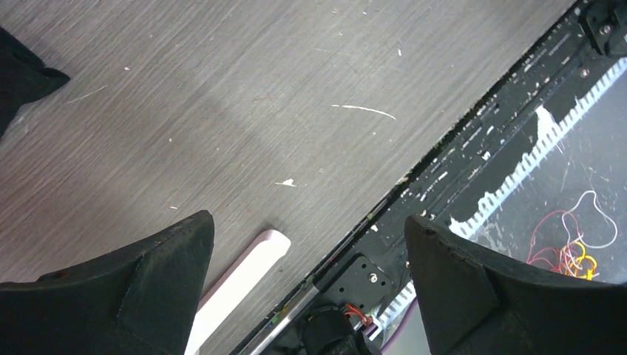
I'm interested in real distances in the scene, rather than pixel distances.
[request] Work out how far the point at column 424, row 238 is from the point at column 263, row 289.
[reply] That's roughly 29.4 cm.
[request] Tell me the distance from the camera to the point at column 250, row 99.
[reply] Close to 32.5 cm.
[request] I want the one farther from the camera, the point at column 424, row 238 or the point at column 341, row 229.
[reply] The point at column 341, row 229 lies farther out.
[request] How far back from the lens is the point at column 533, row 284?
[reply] The point at column 533, row 284 sits about 6.4 cm away.
